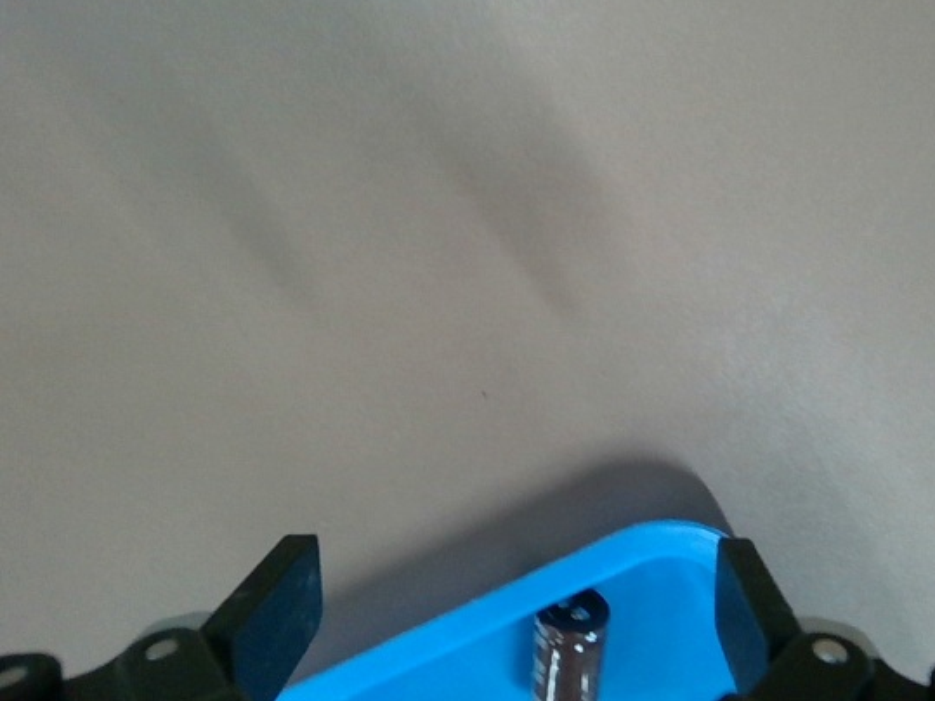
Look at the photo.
Relative to my fingers, the dark brown cylindrical capacitor is on my right.
The along-axis distance from the fingertips to the dark brown cylindrical capacitor works out to 8.7cm.
